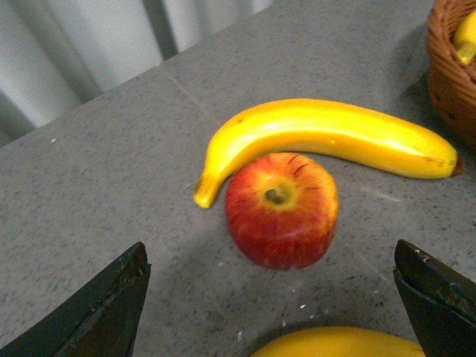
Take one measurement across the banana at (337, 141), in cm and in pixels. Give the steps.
Physical size: about 16.5 cm
Endpoints: (205, 158), (429, 130)
Apparent size = sqrt((429 - 205)^2 + (158 - 130)^2) = 226 px
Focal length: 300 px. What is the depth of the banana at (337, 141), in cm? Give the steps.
Distance = focal length * physical size / apparent size = 300 * 16.5 / 226 = 21.9 cm
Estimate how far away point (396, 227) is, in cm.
21.0
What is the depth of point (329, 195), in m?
0.160
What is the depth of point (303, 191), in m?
0.164
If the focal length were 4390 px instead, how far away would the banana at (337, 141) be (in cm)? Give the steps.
Distance = focal length * physical size / apparent size = 4390 * 16.5 / 226 = 320.5 cm
